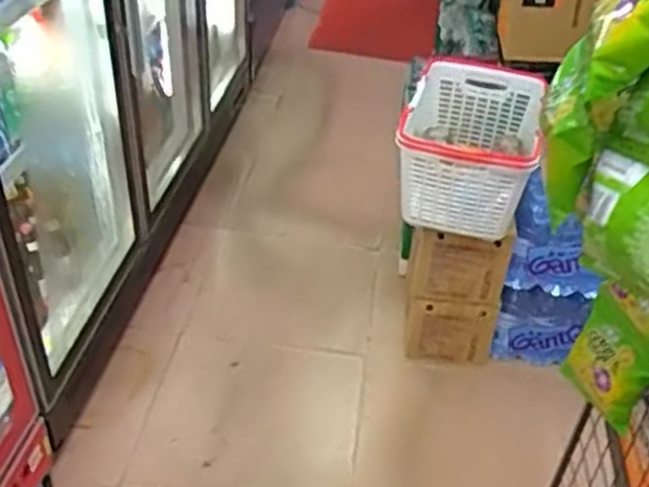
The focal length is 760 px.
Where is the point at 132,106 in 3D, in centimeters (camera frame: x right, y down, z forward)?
(-47.8, -34.0, 194.9)

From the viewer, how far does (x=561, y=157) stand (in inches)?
24.26

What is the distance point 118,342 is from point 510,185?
104.1 cm

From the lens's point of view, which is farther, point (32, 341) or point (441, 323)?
point (441, 323)

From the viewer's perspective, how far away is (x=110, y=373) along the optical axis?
184.6 centimetres

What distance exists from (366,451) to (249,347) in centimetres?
43.3

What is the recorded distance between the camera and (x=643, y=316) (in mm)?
740

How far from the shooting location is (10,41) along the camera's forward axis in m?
1.649

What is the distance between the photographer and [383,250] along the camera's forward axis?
233.8 cm

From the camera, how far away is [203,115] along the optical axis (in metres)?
2.822

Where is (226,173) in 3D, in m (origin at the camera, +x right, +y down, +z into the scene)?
(-0.329, -0.237, 2.608)

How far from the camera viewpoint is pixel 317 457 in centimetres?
173.6

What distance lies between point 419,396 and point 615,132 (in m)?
1.354

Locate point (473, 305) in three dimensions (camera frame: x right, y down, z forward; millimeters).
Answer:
(369, 154, 1865)

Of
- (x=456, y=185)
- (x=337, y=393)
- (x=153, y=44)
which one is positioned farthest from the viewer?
(x=153, y=44)

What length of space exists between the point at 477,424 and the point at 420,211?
0.529m

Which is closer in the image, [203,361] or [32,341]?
[32,341]

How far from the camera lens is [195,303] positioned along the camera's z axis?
2.104 metres

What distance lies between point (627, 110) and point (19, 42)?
1427 millimetres

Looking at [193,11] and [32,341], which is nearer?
[32,341]

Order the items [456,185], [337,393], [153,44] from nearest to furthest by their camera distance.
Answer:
[456,185]
[337,393]
[153,44]

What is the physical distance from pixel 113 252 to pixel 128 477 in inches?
21.88

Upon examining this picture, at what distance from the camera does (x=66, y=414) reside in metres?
1.617
